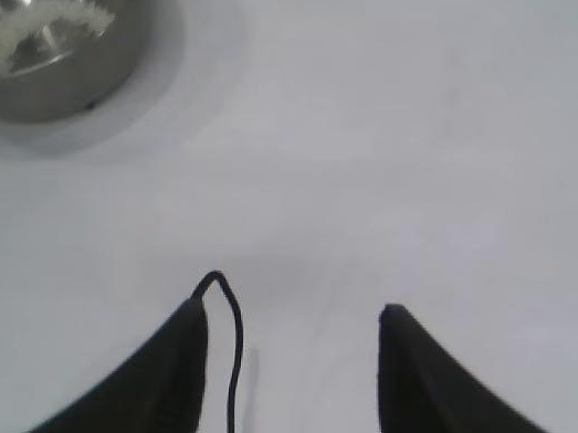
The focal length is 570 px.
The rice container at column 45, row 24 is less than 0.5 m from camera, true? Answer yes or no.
Yes.
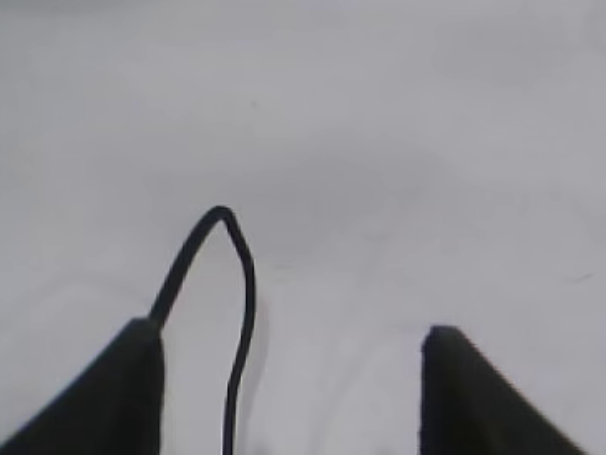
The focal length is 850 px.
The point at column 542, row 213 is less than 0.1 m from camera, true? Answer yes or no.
No.
